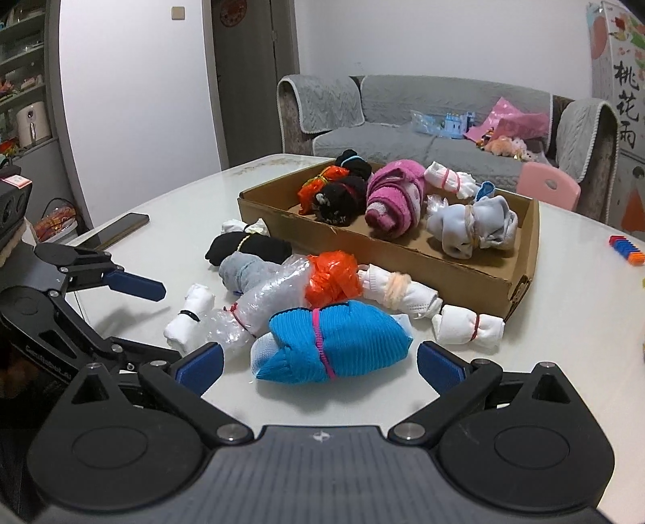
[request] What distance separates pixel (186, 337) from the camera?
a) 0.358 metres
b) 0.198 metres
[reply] b)
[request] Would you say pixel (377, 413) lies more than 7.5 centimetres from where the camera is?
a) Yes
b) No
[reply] a)
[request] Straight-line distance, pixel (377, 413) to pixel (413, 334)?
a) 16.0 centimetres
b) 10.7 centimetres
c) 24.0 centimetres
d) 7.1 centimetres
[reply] d)
